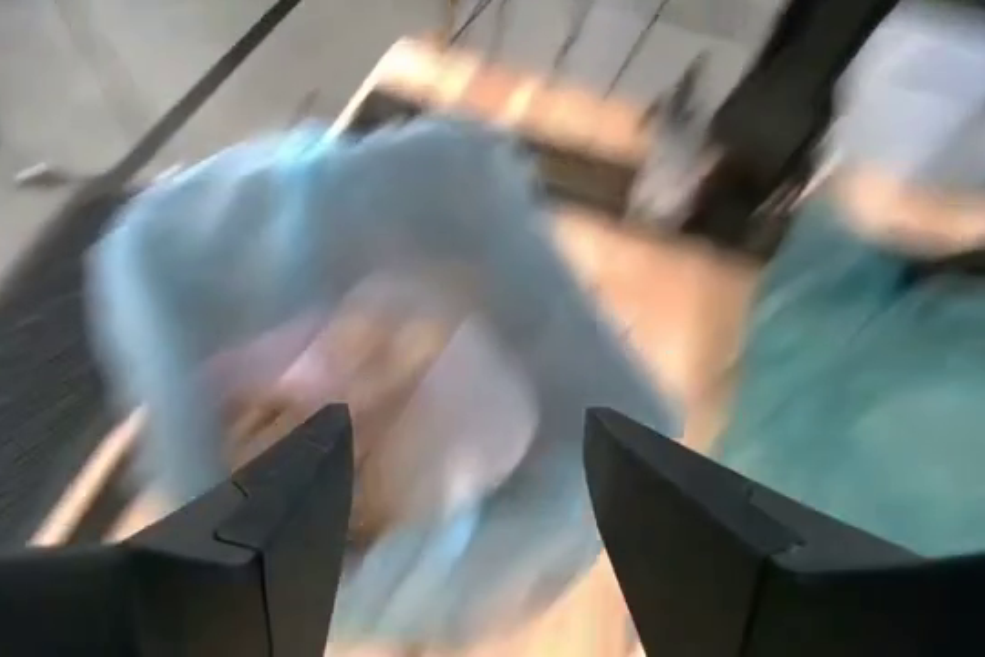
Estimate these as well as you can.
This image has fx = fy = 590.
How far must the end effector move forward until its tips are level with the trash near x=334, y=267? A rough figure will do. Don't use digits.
twenty-one centimetres
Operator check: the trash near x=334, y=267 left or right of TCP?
left
